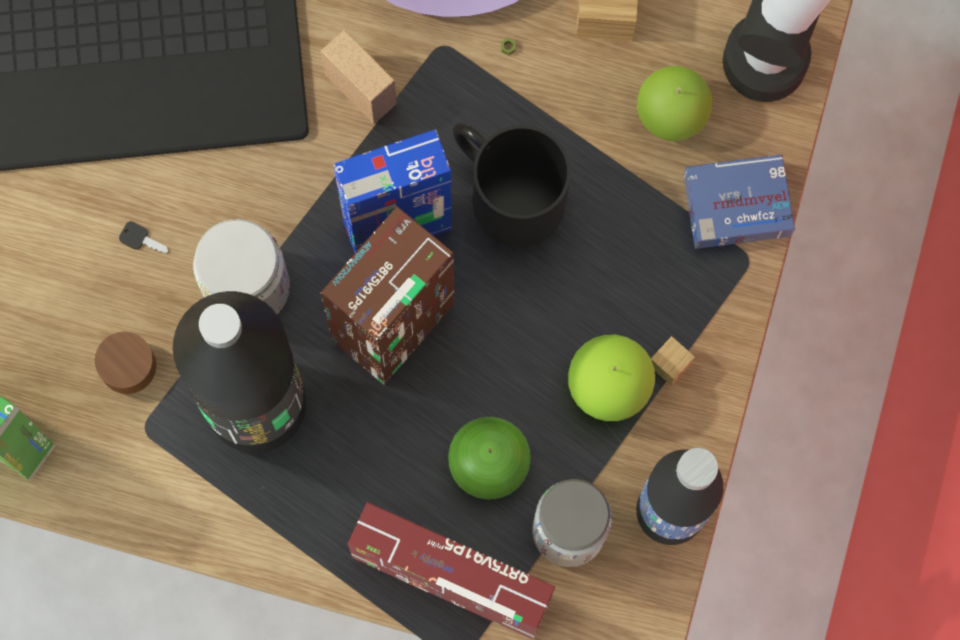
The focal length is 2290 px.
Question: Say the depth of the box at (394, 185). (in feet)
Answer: Somewhere near 6.1 feet.

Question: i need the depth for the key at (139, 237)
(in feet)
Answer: Maybe 6.6 feet.

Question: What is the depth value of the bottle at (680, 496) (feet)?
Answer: Around 5.9 feet.

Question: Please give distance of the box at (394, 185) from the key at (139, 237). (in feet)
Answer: About 1.0 feet apart.

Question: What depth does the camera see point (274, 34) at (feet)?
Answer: Roughly 6.7 feet.

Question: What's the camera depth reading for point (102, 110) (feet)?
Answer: That's 6.7 feet.

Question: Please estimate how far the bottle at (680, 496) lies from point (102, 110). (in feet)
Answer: My estimate is 2.1 feet.

